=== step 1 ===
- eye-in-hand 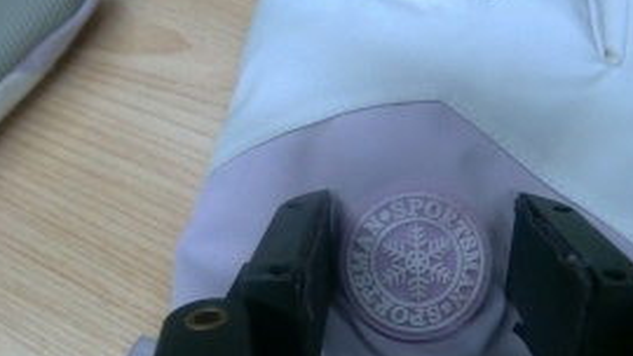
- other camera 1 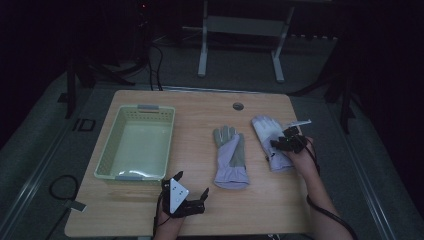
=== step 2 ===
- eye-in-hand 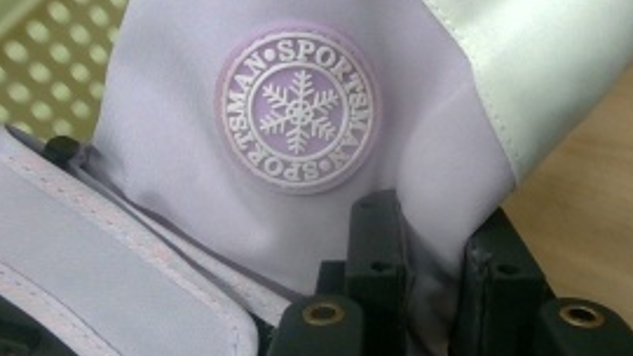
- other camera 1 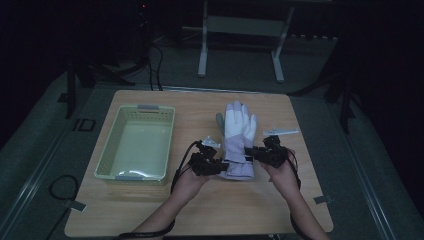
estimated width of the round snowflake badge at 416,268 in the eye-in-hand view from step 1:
2.8 cm
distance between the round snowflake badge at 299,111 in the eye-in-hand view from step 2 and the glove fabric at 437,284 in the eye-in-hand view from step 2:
4.0 cm
